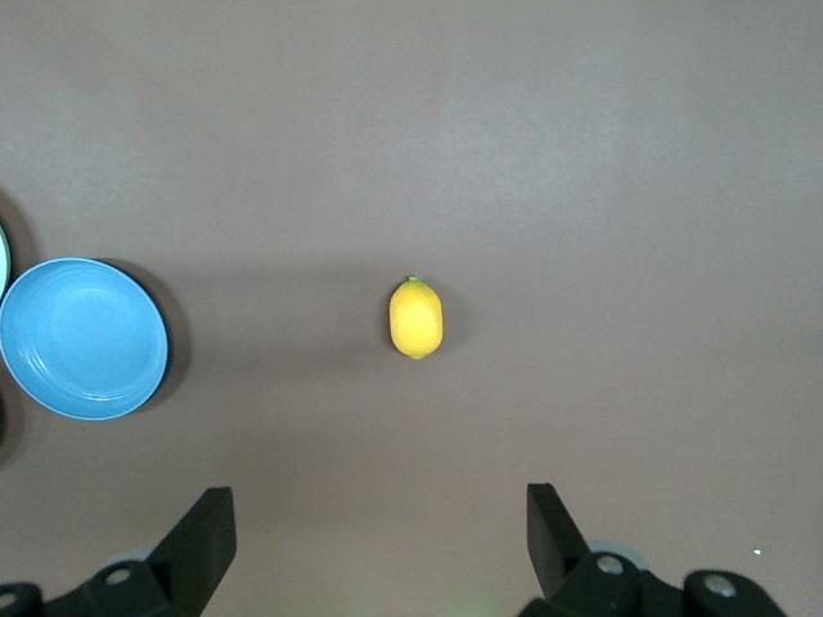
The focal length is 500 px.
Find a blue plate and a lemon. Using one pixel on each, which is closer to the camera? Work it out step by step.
Blue plate: at (84, 343), depth ≈ 59.7 cm
Lemon: at (416, 311), depth ≈ 53.7 cm
Depths: 53.7 < 59.7
Answer: lemon
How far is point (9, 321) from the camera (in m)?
0.57
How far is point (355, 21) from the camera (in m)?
0.53
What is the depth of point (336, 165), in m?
0.56
